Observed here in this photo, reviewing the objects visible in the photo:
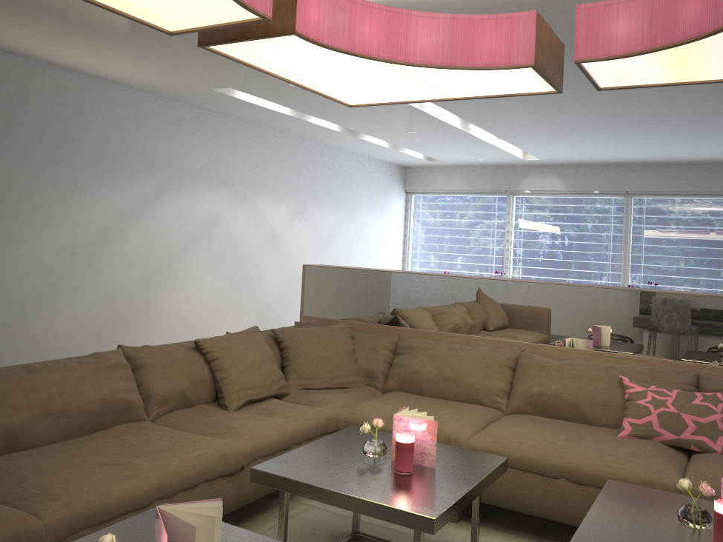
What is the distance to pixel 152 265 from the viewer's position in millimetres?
6429

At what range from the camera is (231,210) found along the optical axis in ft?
24.1

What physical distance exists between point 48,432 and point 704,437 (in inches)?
98.4

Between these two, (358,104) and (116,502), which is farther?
(358,104)

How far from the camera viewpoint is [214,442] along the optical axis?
98.1 inches

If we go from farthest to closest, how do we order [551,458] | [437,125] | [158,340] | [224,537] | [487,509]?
[437,125] > [158,340] > [487,509] > [551,458] > [224,537]

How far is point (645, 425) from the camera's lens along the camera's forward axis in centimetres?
278

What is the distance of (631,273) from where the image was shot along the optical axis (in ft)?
30.9

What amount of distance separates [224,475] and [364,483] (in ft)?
2.02

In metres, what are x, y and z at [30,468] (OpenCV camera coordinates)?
(-1.04, 0.62, 2.12)

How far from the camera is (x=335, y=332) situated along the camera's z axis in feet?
11.8

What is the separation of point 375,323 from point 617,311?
138cm

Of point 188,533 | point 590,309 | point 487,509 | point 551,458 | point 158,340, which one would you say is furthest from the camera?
point 158,340

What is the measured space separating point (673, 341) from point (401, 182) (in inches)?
317

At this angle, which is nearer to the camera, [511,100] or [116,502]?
[116,502]

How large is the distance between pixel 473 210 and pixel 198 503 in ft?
31.1

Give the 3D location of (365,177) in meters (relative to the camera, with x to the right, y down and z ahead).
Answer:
(0.06, -1.42, 9.87)

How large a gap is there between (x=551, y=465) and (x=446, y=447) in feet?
1.41

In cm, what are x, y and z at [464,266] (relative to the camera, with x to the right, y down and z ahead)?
(167, -8, 1069)

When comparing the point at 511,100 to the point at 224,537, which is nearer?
the point at 224,537

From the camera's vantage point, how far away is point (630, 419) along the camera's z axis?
2.81 m

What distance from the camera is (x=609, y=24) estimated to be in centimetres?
237

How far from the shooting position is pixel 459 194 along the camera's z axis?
10.7 metres
